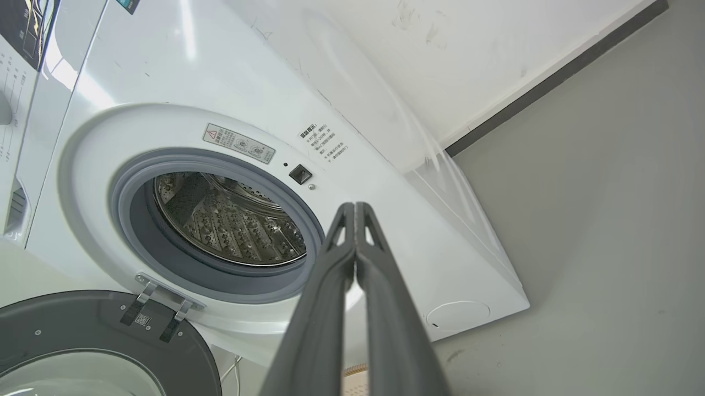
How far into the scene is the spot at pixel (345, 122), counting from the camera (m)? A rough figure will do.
around 0.29 m
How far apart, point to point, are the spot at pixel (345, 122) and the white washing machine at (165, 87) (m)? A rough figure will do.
around 0.19 m
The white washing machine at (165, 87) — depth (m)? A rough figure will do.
around 0.27 m
